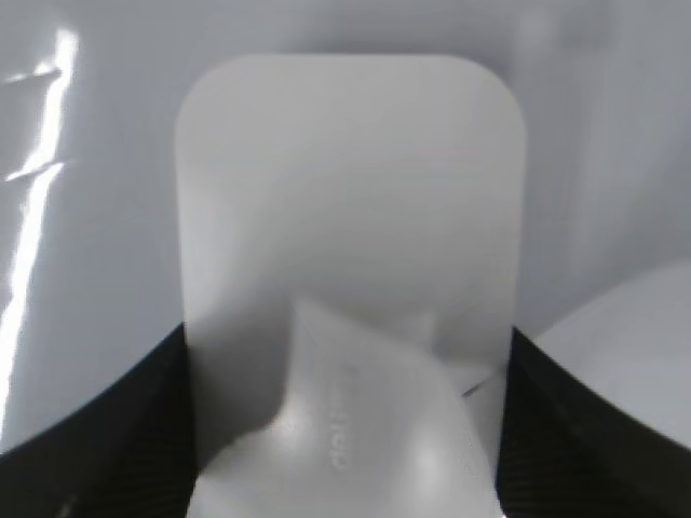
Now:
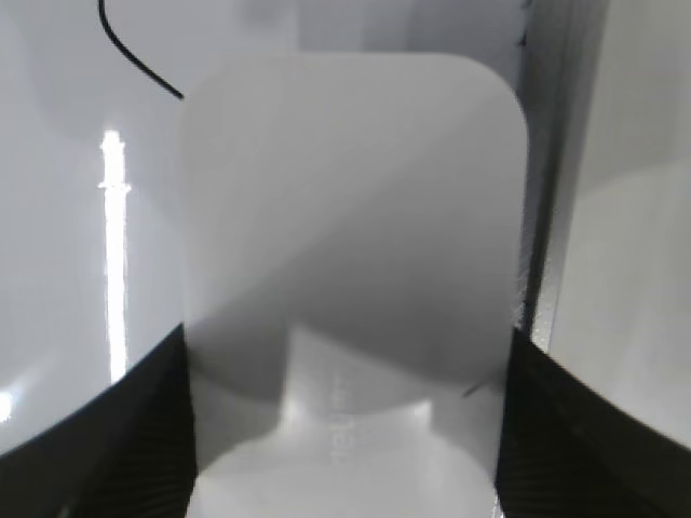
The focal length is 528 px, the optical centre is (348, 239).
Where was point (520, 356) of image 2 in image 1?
on the gripper
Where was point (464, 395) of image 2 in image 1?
moved
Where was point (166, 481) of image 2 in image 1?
on the gripper
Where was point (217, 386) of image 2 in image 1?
moved
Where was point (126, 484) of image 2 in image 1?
on the gripper
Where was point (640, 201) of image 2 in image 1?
out of view
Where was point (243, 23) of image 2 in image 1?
out of view
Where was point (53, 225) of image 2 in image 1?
out of view
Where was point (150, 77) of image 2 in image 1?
out of view
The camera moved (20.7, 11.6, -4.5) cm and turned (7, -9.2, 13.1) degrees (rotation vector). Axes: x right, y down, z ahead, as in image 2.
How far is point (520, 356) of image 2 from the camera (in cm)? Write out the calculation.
Same point in image 1: it moves with the camera, so can't triangulate
Depth by eye ≈ 9.7 cm
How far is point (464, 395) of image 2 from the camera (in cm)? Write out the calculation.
Same point in image 1: it moved, so can't triangulate
Depth by eye ≈ 10.0 cm
